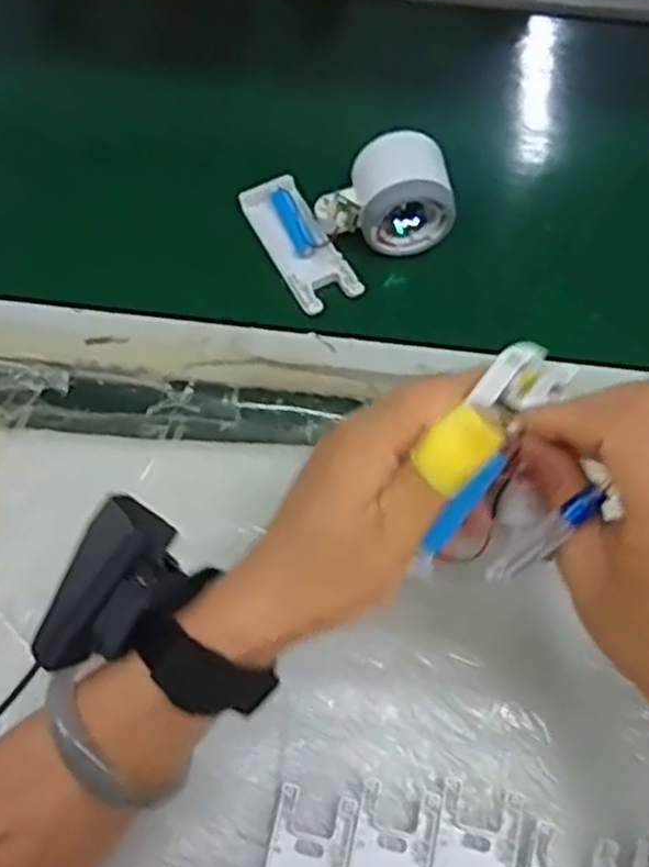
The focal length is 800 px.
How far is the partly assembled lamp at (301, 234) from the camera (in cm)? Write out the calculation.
Opposite edges: (268, 257), (449, 175)
Physical size ≈ 12.7 cm
Apparent size = √((449 - 268)² + (257 - 175)²) = 199 px
Depth = focal length × physical size / apparent size = 800 × 12.7 / 199 = 51.1 cm
